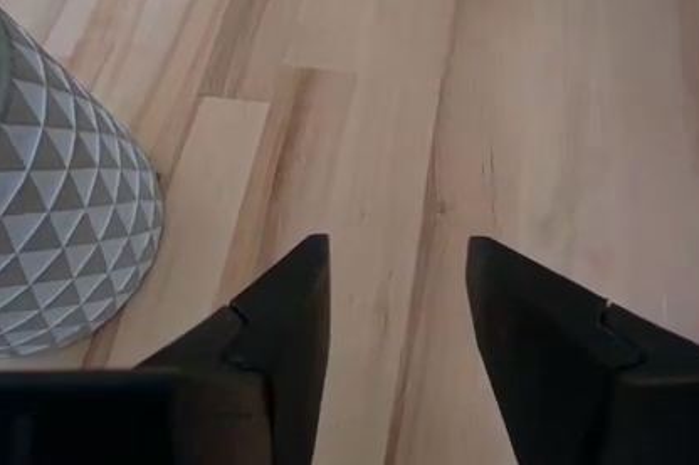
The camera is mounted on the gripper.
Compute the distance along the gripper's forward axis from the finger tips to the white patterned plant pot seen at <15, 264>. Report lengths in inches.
About 2.9 inches.
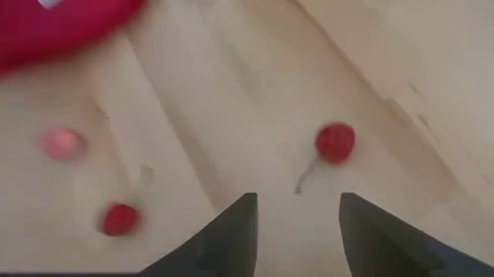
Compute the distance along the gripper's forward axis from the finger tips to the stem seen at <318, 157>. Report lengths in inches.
About 4.1 inches.
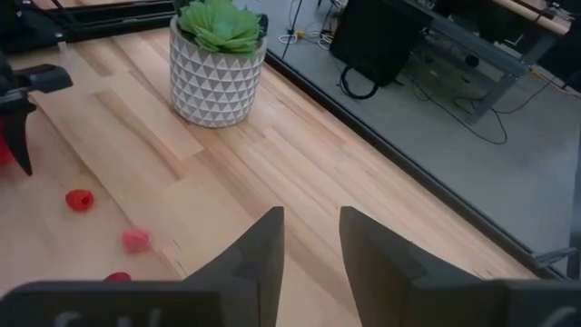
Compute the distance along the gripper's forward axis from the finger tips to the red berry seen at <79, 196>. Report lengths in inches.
About 7.3 inches.
